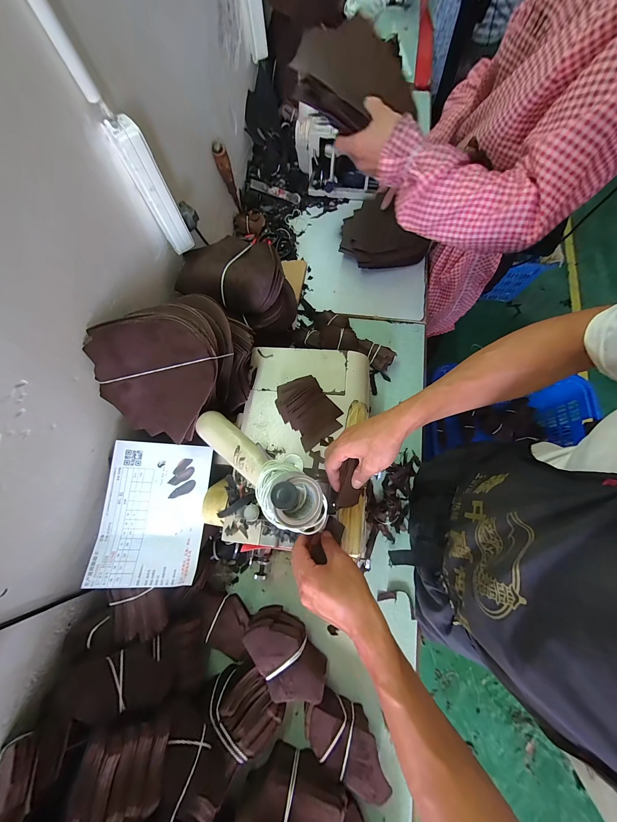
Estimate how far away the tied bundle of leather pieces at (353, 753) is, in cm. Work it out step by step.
Opposite edges: (327, 686), (375, 805)
Physical size ≈ 19.2 cm
Size in the image = √((375 - 327)² + (805 - 686)²) = 128 px
Focal length ≈ 280 px
Depth = focal length × physical size / size in the image = 280 × 19.2 / 128 = 42.0 cm
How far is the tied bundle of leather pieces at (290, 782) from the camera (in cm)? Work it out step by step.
Opposite edges: (236, 803), (348, 802)
Physical size ≈ 16.0 cm
Size in the image = √((348 - 236)² + (803 - 802)²) = 112 px
Depth = focal length × physical size / size in the image = 280 × 16.0 / 112 = 40.0 cm
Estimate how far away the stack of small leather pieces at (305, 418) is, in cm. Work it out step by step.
Opposite edges: (283, 384), (324, 440)
Physical size ≈ 11.9 cm
Size in the image = √((324 - 283)² + (440 - 384)²) = 69 px
Depth = focal length × physical size / size in the image = 280 × 11.9 / 69 = 48.3 cm
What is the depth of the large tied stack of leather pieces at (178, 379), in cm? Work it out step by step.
Opposite edges: (82, 351), (252, 351)
Physical size ≈ 26.5 cm
Size in the image = 252 - 82 = 170 px
Depth = focal length × physical size / size in the image = 280 × 26.5 / 170 = 43.6 cm
